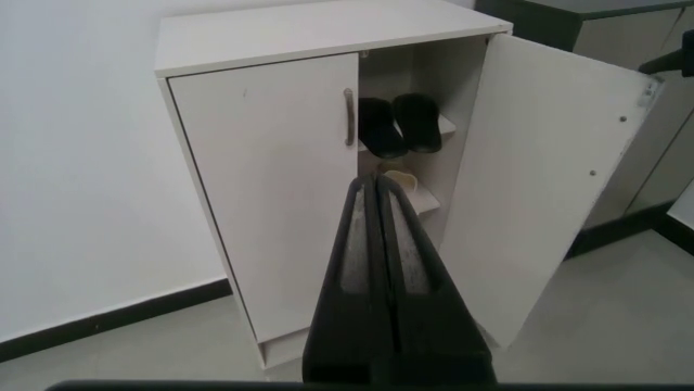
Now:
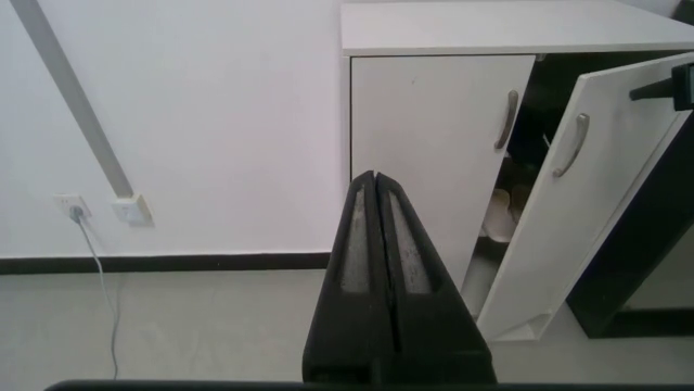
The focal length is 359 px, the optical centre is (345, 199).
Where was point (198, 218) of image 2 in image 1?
[59, 279]
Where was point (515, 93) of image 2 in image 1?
[349, 91]
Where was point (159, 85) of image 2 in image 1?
out of view
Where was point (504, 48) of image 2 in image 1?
[326, 49]
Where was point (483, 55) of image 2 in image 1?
[307, 59]
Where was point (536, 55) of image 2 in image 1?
[359, 53]
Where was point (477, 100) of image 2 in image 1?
[315, 103]
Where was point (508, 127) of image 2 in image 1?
[351, 123]
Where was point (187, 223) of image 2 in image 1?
[44, 288]
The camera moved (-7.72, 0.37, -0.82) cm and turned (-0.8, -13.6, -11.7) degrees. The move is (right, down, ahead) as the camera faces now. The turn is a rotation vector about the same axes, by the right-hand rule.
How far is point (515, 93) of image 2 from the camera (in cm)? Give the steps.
Match in image 1: (349, 91)
Lens distortion: small
Corrected for the turn = (349, 91) rotated by (0.8, 13.6, 11.7) degrees = (459, 93)
Parallax in x = 459 - 515 = -56 px
Pixels from centre = 459 - 345 = 114 px
Depth = (focal length * move right - pixels from centre * move ahead) / parallax = (359 * (-7.72) - 114 * (-0.82)) / (-56) = (-2771.48 - (-93.48)) / (-56) = -2678 / (-56) = 47.8 cm
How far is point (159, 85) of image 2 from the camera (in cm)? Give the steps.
Match in image 1: out of view, so can't triangulate
Depth by eye ≈ 73.4 cm
